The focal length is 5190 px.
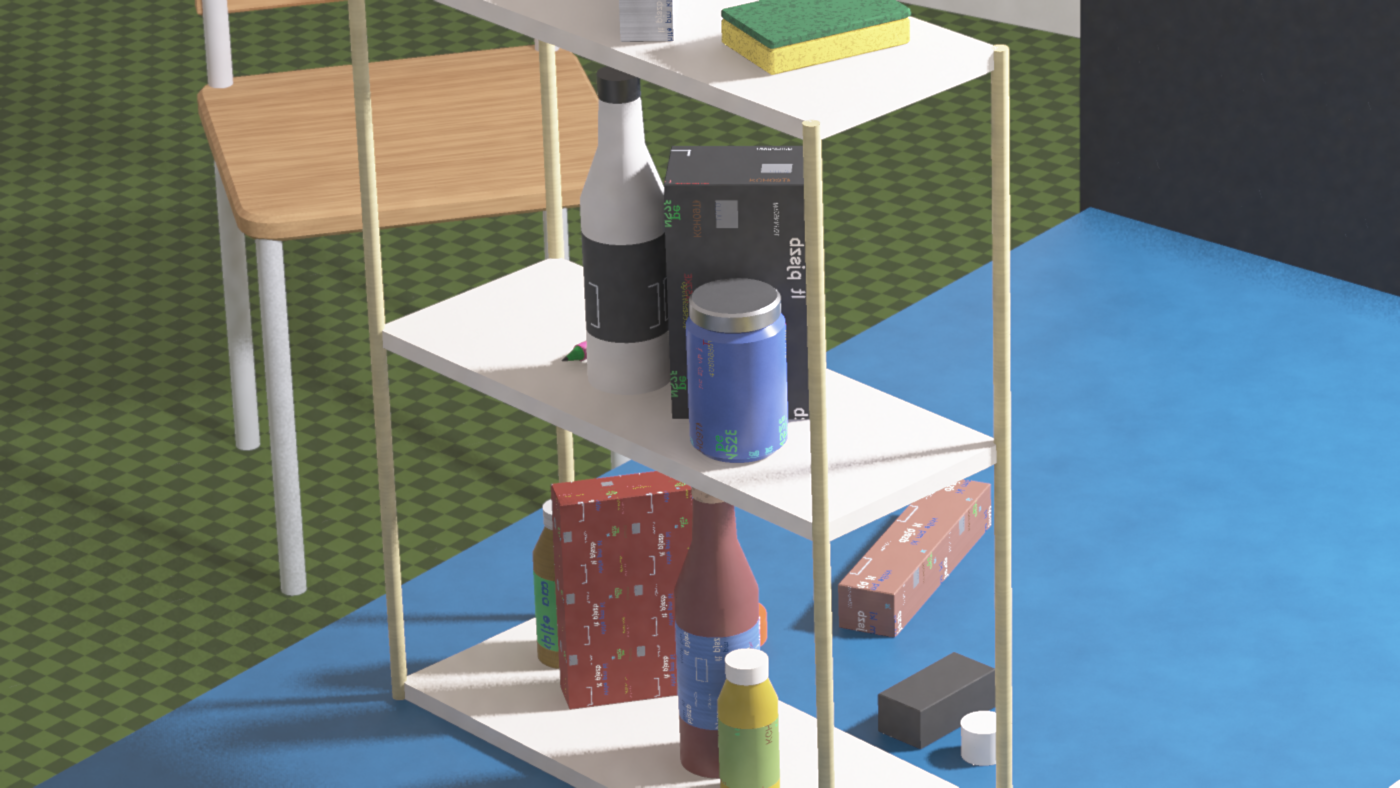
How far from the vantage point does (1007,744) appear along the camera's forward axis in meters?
3.65

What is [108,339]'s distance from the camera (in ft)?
21.03

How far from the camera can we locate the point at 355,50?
3.65 m

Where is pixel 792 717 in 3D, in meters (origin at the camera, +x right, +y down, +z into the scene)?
(0.068, 0.237, 3.805)

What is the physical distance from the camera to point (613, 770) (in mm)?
3742

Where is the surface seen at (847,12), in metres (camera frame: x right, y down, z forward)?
(0.097, -0.252, 3.424)

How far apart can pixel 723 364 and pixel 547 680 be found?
45.7 cm

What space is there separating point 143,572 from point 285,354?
1.154ft

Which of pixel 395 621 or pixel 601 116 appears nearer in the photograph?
pixel 601 116

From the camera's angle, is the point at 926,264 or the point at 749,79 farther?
the point at 926,264

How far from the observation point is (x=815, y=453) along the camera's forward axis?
3416 mm

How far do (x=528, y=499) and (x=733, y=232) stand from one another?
8.092 feet

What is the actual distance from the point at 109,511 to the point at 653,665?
2256mm

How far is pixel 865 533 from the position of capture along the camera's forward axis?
4098 millimetres

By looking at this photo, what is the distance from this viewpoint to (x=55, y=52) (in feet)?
23.89

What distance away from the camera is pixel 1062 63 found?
713.2 cm
